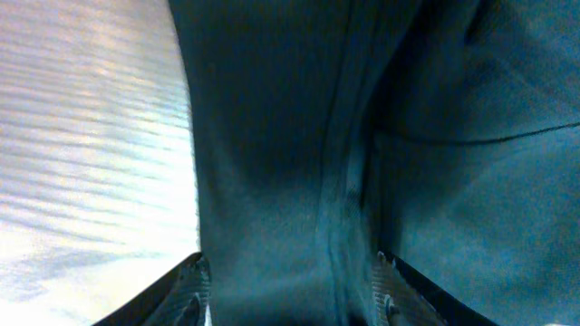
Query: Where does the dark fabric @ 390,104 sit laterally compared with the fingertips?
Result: 38 millimeters to the right
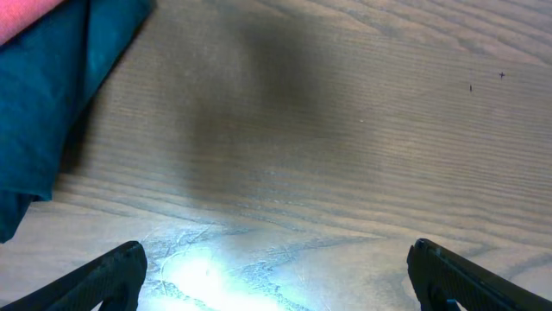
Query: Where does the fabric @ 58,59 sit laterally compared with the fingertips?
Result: 128 millimeters to the left
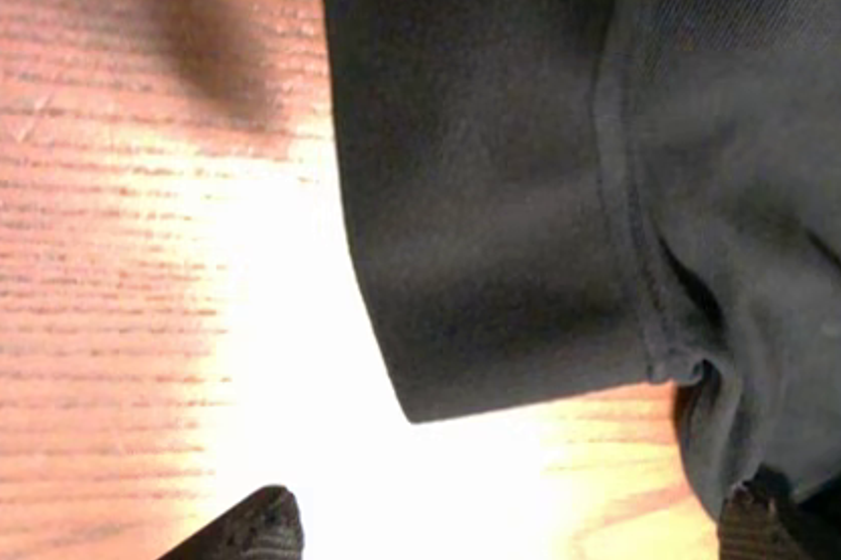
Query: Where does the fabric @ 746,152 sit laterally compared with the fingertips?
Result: 57 millimeters to the right
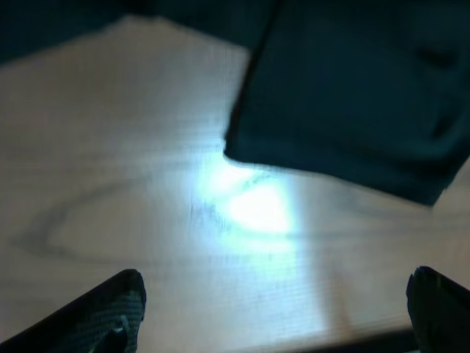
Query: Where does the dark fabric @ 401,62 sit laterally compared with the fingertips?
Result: 75 millimeters to the right
